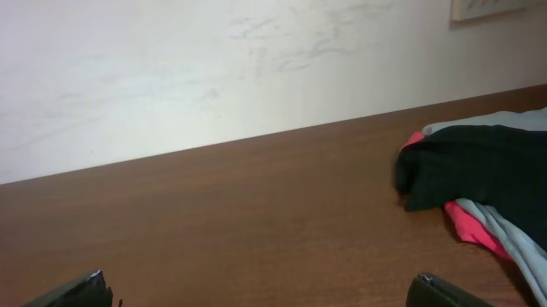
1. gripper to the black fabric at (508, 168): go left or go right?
right
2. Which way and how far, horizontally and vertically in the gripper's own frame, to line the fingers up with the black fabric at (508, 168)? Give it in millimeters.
262 mm to the right, then 69 mm down
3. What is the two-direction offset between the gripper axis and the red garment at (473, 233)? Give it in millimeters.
202 mm to the right, then 110 mm down
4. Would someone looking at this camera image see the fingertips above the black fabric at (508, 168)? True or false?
false
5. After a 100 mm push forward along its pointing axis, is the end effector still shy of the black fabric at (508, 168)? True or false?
true
